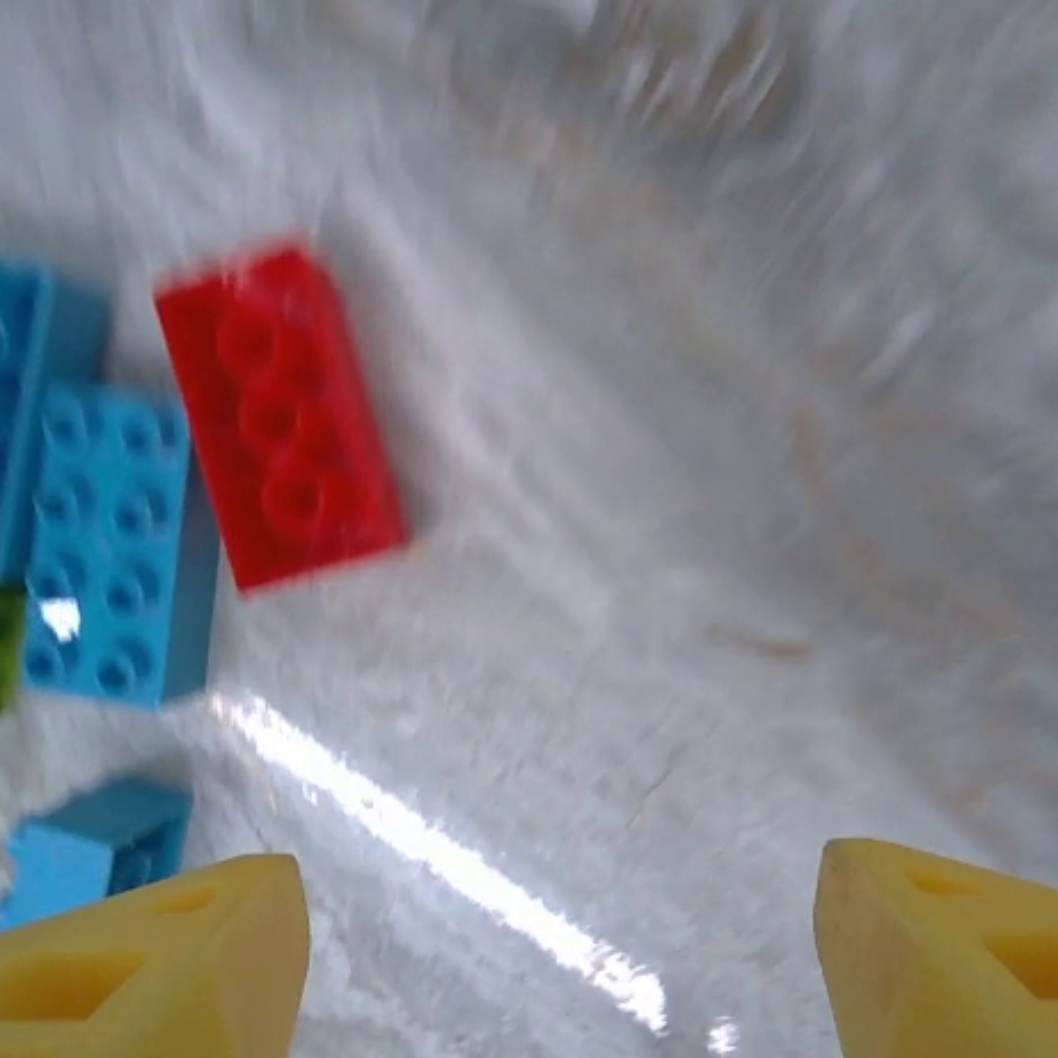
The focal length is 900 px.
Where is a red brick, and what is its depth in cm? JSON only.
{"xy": [280, 413], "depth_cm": 17.8}
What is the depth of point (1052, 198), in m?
0.178
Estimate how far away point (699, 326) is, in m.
0.187
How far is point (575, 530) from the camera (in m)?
0.192
